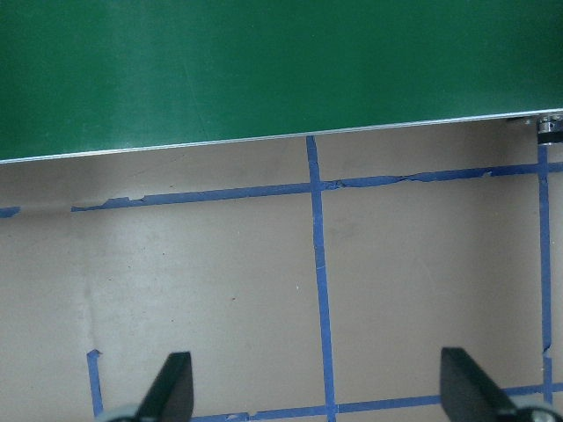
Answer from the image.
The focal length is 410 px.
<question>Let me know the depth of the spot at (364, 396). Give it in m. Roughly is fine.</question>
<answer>approximately 0.45 metres</answer>
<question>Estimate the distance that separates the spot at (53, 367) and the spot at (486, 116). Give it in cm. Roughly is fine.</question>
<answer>approximately 49 centimetres</answer>
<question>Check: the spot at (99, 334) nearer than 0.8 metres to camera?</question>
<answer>yep</answer>
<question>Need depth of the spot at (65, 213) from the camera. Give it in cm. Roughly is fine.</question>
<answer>approximately 42 centimetres</answer>
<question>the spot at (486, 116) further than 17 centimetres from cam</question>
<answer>yep</answer>
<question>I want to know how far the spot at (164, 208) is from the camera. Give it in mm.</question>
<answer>approximately 423 millimetres</answer>
